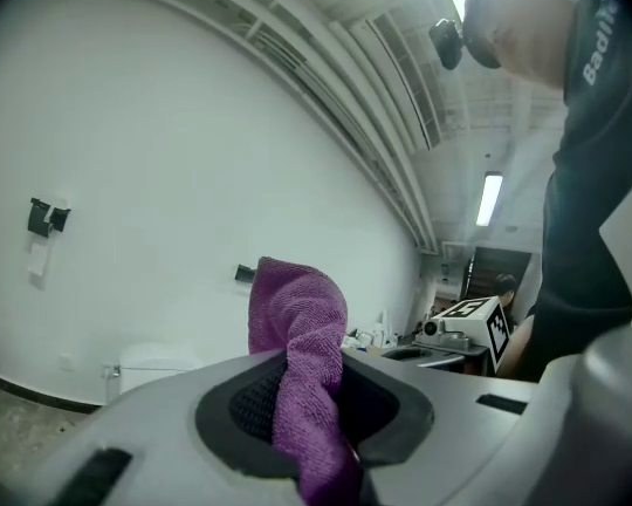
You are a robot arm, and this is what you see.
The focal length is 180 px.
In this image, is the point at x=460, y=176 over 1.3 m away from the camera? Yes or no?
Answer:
yes
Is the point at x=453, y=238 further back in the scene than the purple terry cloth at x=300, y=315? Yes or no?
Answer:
yes
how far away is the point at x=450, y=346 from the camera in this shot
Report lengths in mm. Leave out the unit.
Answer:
151
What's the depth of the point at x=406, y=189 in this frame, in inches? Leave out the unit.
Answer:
81.0
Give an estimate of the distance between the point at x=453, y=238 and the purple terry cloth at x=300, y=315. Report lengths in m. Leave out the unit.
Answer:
4.256
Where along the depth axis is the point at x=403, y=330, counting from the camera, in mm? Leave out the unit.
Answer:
3873
